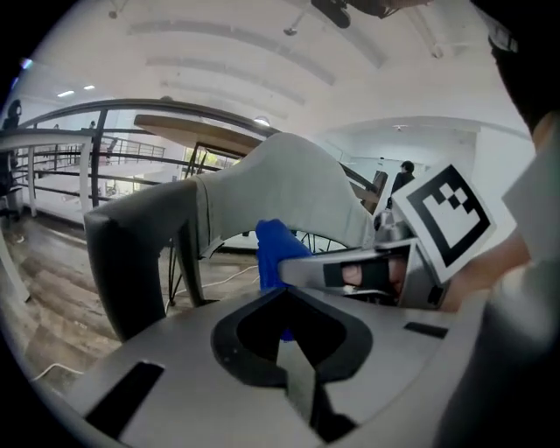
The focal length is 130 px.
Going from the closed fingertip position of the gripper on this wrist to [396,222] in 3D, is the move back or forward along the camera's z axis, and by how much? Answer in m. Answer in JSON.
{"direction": "back", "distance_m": 0.033}

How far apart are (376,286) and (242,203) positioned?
0.229 m

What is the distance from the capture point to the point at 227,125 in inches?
30.18

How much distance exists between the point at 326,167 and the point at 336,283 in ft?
1.168

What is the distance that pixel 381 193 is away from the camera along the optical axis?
5.343 feet

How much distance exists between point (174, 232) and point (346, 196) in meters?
0.428

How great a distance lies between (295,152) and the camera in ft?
1.031

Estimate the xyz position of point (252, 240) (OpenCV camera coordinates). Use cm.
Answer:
(-26.0, 15.1, 115.3)

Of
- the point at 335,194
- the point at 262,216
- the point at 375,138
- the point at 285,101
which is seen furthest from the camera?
the point at 285,101

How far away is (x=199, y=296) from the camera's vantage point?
17.4 centimetres

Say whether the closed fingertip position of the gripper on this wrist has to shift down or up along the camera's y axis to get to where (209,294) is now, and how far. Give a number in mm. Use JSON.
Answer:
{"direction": "down", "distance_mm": 338}

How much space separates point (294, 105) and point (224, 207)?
203.61 inches

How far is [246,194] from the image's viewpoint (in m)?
0.243

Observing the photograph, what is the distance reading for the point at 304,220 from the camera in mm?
389

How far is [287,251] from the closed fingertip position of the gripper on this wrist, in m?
0.041

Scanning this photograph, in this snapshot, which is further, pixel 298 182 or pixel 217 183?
pixel 298 182

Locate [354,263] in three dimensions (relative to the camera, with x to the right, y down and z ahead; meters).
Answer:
(0.056, 0.031, 0.091)

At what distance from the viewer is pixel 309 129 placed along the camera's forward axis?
10.457 ft

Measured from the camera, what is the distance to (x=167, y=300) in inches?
18.58

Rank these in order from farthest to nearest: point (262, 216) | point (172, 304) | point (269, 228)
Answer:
point (172, 304)
point (262, 216)
point (269, 228)

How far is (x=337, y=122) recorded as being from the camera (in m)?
2.291

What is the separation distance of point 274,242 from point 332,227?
30.3 centimetres

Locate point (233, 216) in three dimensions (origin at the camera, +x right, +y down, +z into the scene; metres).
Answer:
(-0.085, -0.012, 0.224)

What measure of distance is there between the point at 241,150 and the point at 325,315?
43.2 centimetres

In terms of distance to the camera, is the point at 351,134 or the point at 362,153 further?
the point at 362,153

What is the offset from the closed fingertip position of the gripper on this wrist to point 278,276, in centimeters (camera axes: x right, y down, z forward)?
(-1.1, 0.6, 2.9)

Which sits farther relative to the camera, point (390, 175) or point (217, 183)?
point (390, 175)
